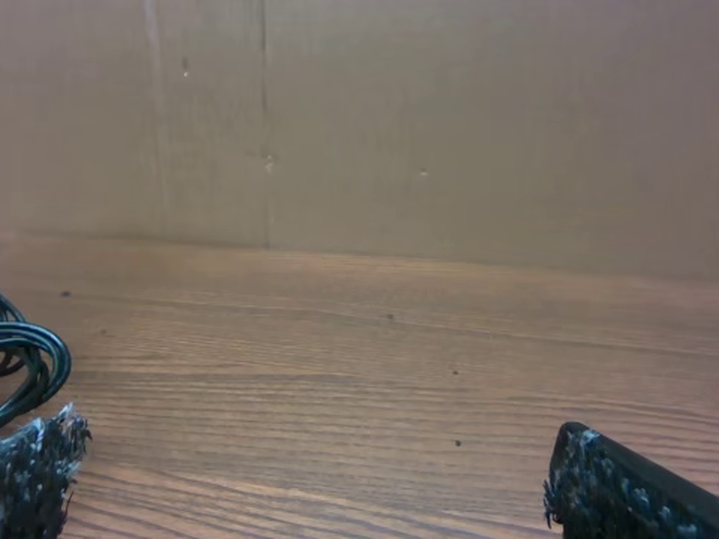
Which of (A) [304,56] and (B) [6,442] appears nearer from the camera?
(B) [6,442]

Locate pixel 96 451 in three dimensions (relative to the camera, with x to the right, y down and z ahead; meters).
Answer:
(-0.182, 0.126, 0.322)

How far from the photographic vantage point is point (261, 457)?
32.7 centimetres

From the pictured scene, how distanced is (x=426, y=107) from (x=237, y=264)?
295 mm

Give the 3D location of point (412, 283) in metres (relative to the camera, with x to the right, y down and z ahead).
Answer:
(0.060, 0.016, 0.572)

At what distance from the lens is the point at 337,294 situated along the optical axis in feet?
1.778

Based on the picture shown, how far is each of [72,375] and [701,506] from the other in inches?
17.29

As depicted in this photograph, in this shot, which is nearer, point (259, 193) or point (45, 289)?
point (45, 289)

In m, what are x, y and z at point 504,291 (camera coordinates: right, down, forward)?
(0.161, 0.024, 0.561)

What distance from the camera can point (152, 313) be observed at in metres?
0.486

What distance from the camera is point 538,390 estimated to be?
40.6cm

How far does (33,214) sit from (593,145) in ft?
2.440

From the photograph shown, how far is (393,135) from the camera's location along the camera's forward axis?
58.2 cm

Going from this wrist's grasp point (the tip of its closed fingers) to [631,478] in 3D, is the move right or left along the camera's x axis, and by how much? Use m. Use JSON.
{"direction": "right", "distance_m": 0.049}

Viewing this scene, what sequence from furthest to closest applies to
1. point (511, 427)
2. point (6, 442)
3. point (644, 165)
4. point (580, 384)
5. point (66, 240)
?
point (66, 240) → point (644, 165) → point (580, 384) → point (511, 427) → point (6, 442)

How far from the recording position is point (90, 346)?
42.9 cm

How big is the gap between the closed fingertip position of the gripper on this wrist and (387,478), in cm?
24.6

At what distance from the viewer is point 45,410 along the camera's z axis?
1.154ft

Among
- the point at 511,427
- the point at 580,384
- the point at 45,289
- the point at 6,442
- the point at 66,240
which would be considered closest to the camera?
the point at 6,442

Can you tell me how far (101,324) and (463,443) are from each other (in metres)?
0.356

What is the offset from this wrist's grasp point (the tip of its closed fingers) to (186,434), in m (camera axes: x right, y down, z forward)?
(-0.116, 0.085, 0.245)

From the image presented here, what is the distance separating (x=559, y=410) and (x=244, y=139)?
0.455 metres

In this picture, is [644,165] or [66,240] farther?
[66,240]

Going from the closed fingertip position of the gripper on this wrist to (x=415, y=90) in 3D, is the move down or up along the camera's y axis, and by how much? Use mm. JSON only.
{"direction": "up", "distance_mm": 239}

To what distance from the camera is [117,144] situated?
61.4 centimetres

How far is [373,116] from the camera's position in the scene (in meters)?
0.576

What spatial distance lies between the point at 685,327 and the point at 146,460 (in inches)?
19.98
